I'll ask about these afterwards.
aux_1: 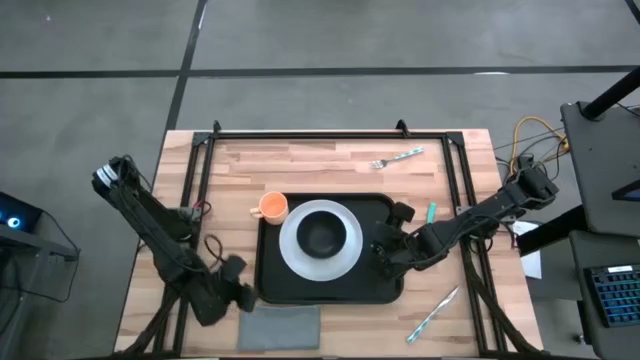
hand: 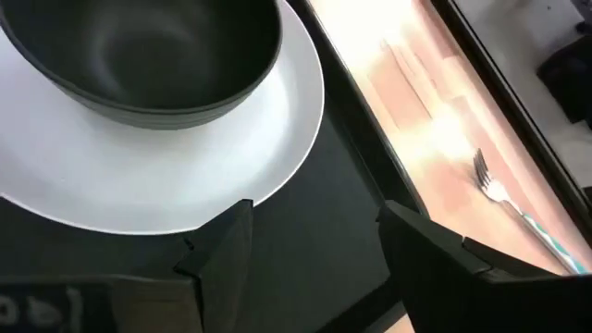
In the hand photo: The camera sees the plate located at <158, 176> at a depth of 21.6 centimeters.
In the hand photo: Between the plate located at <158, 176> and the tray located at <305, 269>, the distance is 13.1 centimeters.
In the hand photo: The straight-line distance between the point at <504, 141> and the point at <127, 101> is 42.9 centimeters.
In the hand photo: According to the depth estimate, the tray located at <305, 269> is 23.7 centimeters from the camera.
